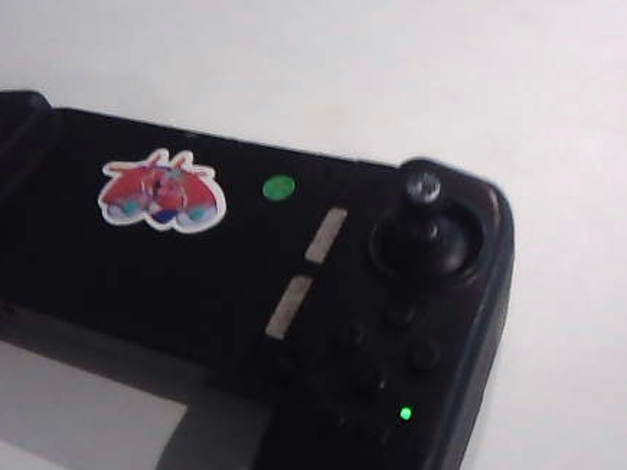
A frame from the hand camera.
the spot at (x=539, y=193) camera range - 21 cm
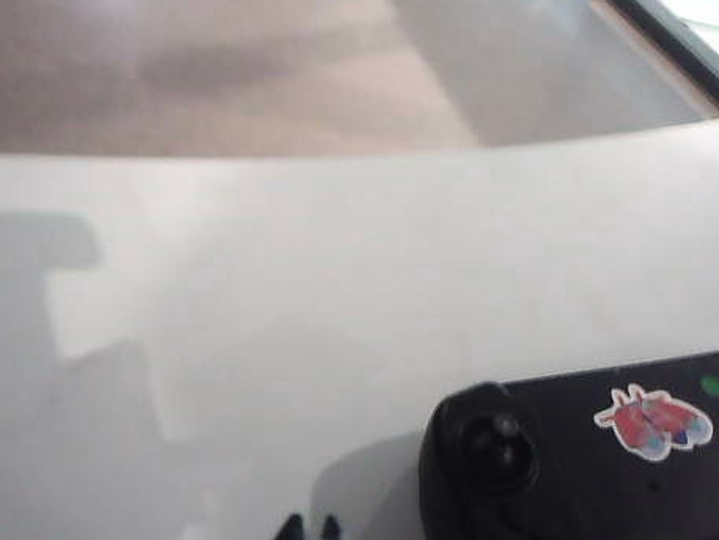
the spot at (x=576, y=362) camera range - 35 cm
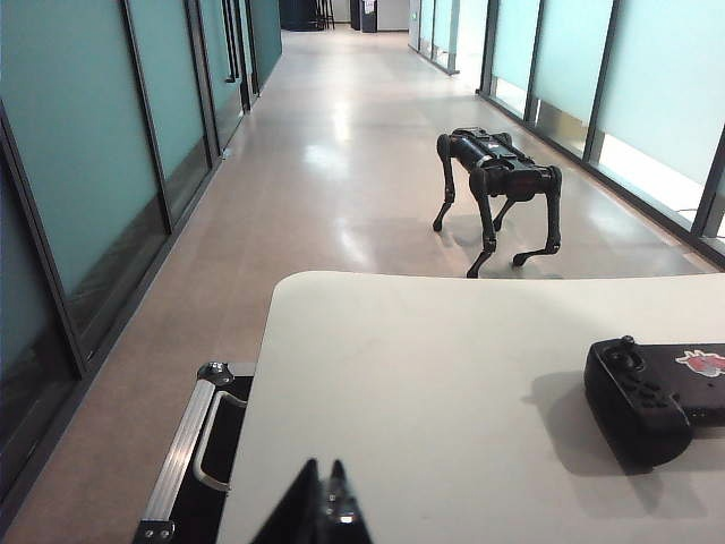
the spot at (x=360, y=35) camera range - 751 cm
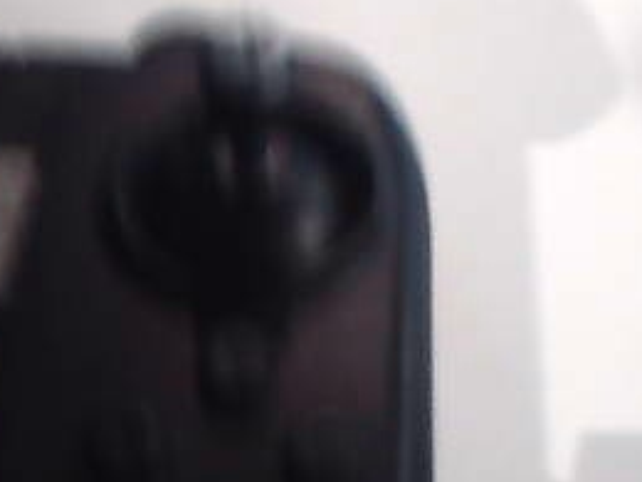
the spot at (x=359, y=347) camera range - 11 cm
